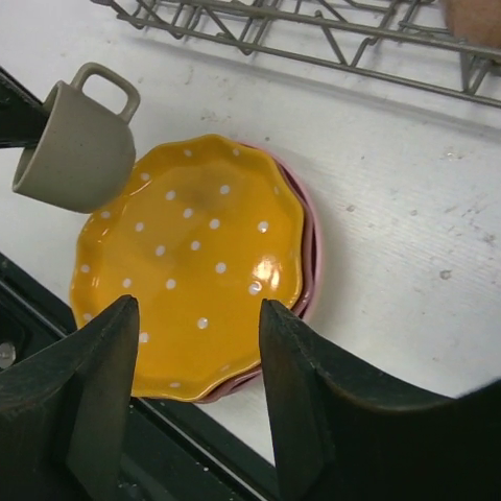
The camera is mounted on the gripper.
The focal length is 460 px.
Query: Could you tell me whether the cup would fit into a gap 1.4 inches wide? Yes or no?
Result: No
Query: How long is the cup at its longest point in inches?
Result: 3.3
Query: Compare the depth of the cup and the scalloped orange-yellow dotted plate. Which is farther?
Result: scalloped orange-yellow dotted plate
